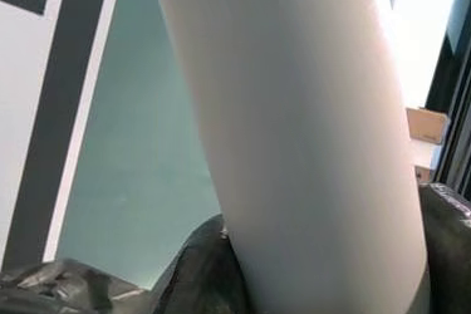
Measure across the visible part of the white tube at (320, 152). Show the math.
Actual size ~ 2.8 cm
Edge pixels: (211, 174), (406, 136)
Size in the image = sqrt((406 - 211)**2 + (174 - 136)**2) = 199 px
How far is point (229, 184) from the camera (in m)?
0.071
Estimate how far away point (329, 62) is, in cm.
6.4
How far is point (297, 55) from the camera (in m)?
0.063
